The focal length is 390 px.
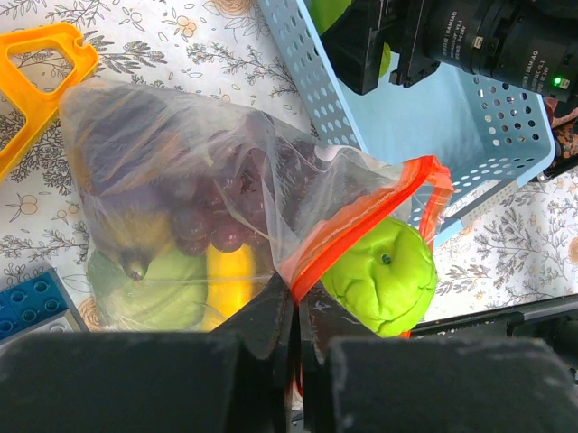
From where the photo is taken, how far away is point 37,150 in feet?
0.998

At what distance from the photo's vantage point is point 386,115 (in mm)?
409

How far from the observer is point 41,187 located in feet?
1.008

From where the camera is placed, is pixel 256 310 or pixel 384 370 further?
pixel 256 310

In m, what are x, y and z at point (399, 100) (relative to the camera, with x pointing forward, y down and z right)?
(0.414, -0.125, 0.119)

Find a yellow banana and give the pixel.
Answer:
(229, 284)

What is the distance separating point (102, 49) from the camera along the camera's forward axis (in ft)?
1.033

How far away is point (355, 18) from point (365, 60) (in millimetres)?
31

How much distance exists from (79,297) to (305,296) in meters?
0.281

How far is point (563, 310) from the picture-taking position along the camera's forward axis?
52.8cm

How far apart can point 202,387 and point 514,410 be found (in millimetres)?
25

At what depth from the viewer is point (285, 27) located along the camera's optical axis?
32.7cm

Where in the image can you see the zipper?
(365, 224)

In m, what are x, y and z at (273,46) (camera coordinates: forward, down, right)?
(0.363, -0.158, -0.014)

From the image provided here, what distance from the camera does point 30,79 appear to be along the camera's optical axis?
29.9 cm

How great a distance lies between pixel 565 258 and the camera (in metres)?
0.531

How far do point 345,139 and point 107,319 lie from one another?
240 mm

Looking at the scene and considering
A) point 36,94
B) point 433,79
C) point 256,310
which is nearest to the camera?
point 256,310

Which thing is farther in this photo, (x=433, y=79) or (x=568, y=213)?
(x=568, y=213)
